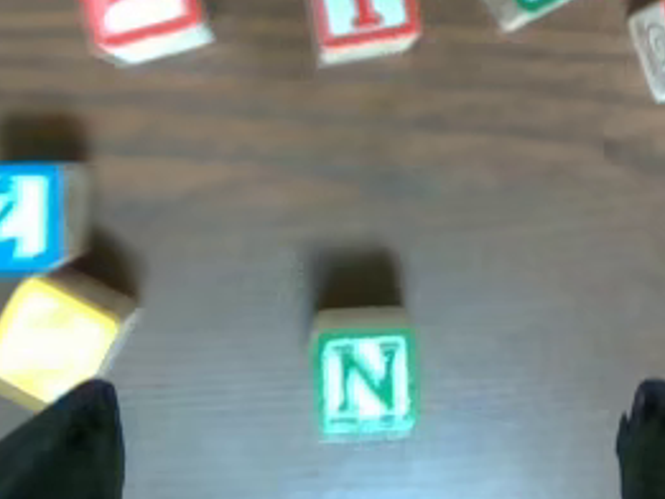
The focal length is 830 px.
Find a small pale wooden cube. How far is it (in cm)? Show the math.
Pixel: (67, 316)
Opposite edges: (22, 403), (89, 277)
Size in the image = √((89 − 22)² + (403 − 277)²) = 143 px
Actual size ≈ 3.9 cm
Depth = focal length × actual size ÷ size in the image = 830 × 3.9 ÷ 143 = 22.6 cm
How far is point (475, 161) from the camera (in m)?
0.273
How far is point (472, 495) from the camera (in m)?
0.268
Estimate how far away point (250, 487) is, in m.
0.264
